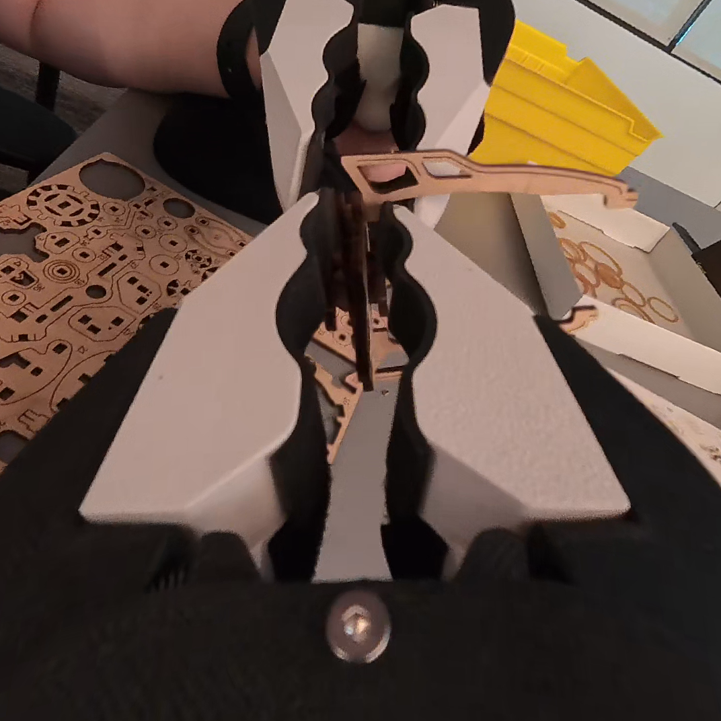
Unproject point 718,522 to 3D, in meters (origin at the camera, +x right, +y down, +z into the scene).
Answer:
(0.041, 0.017, 0.067)

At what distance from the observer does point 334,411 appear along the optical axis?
9.74 inches

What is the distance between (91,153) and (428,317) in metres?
0.26

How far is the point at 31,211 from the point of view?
9.20 inches

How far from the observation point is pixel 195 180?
0.29 meters

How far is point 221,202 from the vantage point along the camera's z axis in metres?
0.29

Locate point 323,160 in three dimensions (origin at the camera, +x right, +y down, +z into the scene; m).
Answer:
(-0.012, -0.062, 0.155)

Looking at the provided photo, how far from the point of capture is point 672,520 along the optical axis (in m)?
0.07

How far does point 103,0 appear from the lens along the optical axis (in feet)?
0.95

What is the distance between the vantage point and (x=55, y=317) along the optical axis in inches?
8.34

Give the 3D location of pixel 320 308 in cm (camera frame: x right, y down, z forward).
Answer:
(-0.9, -1.2, 11.4)

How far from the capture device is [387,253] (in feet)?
0.42

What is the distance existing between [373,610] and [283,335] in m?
0.05

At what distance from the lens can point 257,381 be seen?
0.274 feet
